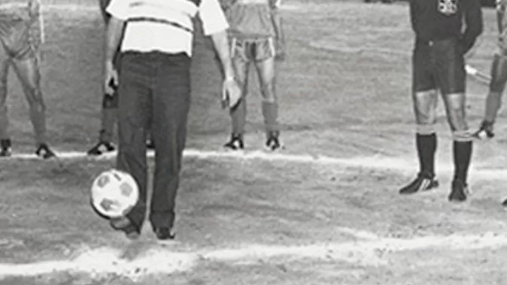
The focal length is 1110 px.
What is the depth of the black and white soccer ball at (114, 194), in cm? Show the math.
Endpoints: (113, 169), (113, 219)
Physical size ≈ 29.1 cm
Size in pixels = 219 − 169 = 50 px
Depth = focal length × physical size / size in pixels = 1110 × 29.1 / 50 = 646.0 cm
